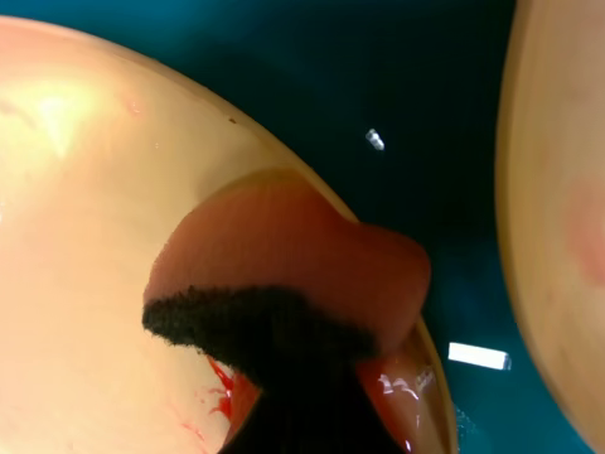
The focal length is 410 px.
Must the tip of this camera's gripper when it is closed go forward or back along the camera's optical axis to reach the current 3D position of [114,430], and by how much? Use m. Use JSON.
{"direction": "forward", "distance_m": 0.033}

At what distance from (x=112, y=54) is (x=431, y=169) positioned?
0.07 meters

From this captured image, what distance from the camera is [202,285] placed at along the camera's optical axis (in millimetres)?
76

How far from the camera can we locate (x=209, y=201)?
0.299ft

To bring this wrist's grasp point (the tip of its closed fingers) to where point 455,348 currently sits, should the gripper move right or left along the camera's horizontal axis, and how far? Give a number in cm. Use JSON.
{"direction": "right", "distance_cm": 3.4}

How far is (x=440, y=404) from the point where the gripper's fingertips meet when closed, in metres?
0.03

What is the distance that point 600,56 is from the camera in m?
0.07

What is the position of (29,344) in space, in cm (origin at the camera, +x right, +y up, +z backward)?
(-8.2, -3.6, -12.4)

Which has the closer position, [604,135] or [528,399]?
[604,135]

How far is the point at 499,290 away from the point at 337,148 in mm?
47

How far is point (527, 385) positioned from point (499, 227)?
40mm

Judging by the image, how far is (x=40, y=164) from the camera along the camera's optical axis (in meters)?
0.10

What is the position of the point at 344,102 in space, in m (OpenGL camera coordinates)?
(0.009, 0.026, -0.085)

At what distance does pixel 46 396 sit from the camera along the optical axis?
0.429 ft

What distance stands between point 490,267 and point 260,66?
0.07 meters

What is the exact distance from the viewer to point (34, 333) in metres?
0.12

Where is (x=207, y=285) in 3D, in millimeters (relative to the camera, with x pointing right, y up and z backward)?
(-17, -11, -76)

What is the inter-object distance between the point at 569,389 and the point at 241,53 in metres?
0.10

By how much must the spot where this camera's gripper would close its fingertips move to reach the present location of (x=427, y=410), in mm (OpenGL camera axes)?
(29, -11, -5)

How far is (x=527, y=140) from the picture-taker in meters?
0.08

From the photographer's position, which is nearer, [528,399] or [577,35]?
[577,35]

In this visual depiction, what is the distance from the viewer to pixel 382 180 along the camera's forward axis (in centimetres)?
8.7

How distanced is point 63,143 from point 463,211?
93mm

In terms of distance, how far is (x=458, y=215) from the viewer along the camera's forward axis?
86mm
